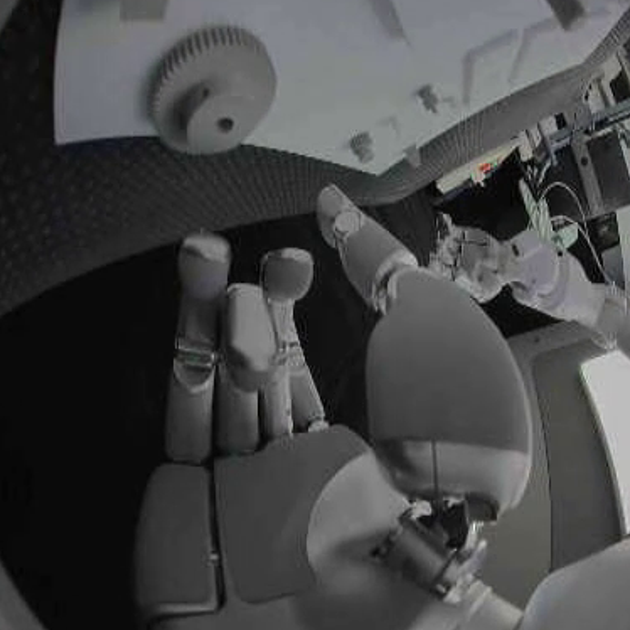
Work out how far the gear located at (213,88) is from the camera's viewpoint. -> Approximately 7.0 centimeters
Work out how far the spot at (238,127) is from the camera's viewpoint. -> Approximately 9.3 centimeters
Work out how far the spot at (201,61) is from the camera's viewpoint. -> Approximately 6.3 centimeters
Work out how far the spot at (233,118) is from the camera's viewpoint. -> Approximately 8.6 centimeters
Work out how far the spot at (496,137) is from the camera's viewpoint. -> Approximately 38.1 centimeters
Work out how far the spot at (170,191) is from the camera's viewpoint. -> Approximately 14.6 centimeters
